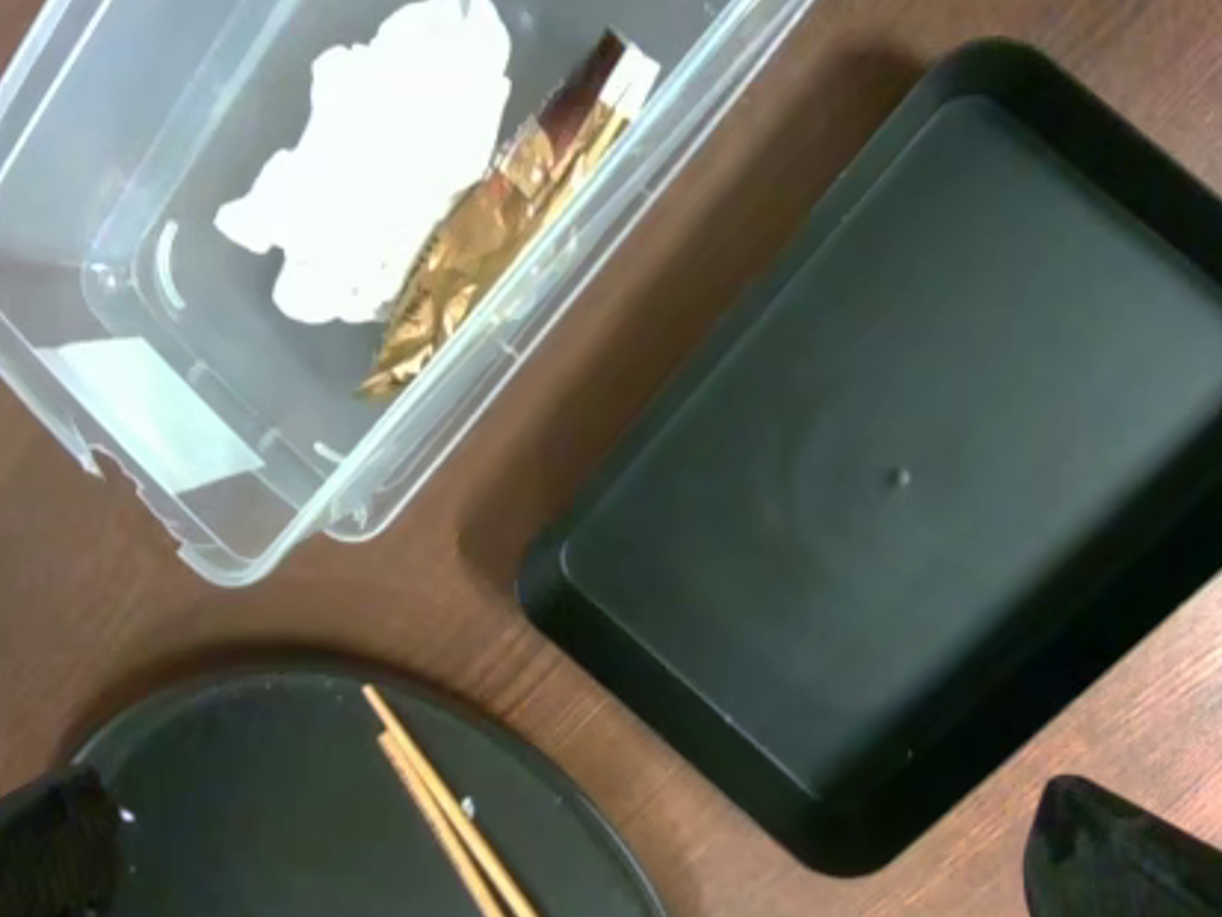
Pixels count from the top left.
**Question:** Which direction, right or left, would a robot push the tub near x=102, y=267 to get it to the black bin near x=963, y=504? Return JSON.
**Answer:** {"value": "right"}

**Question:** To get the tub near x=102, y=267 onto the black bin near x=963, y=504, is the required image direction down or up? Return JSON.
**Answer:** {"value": "down"}

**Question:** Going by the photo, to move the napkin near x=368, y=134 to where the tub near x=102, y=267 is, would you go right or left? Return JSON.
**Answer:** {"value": "left"}

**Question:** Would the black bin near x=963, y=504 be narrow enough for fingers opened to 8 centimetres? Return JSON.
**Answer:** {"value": false}

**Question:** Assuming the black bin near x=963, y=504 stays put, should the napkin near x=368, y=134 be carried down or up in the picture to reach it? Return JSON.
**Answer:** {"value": "down"}

